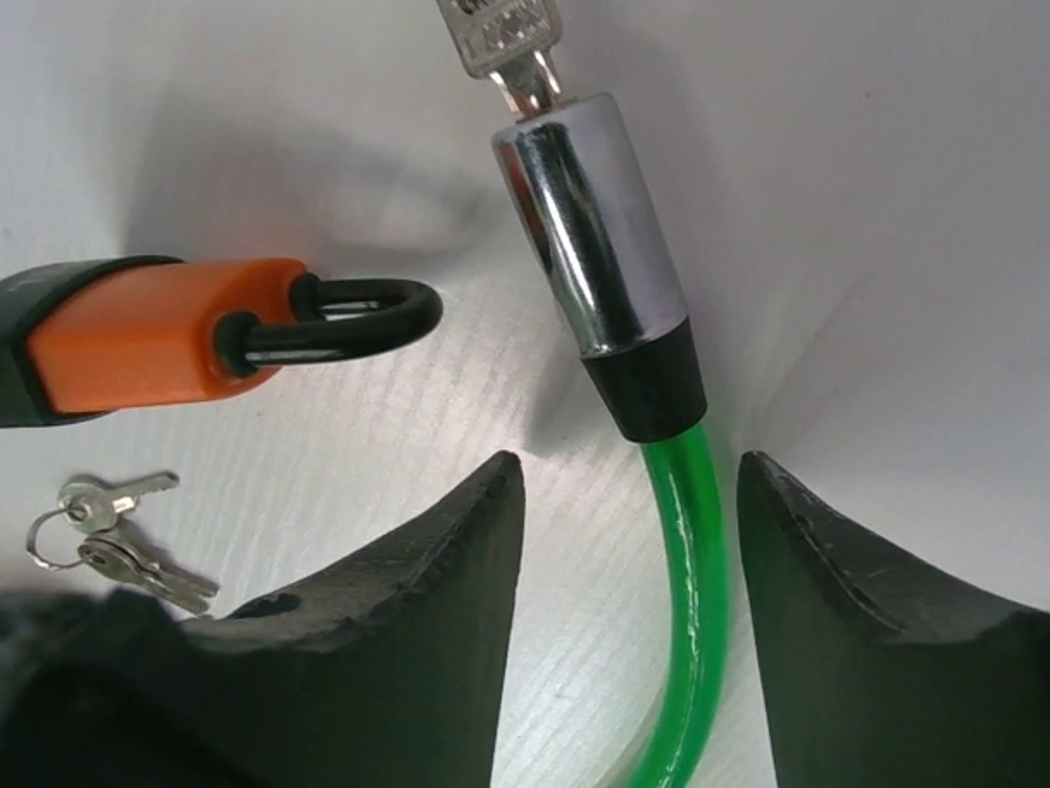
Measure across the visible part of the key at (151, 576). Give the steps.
True size ≈ 3.3 cm
Edge pixels: (82, 543), (208, 603)
Size in pixels = √((208 - 82)² + (603 - 543)²) = 140 px
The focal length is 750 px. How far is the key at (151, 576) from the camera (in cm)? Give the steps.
Depth = focal length × true size / size in pixels = 750 × 3.3 / 140 = 17.7 cm
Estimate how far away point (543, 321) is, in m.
0.146
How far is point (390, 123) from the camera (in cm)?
13.4
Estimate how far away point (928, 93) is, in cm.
12.2
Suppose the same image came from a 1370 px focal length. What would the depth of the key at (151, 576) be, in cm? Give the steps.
Depth = focal length × true size / size in pixels = 1370 × 3.3 / 140 = 32.3 cm
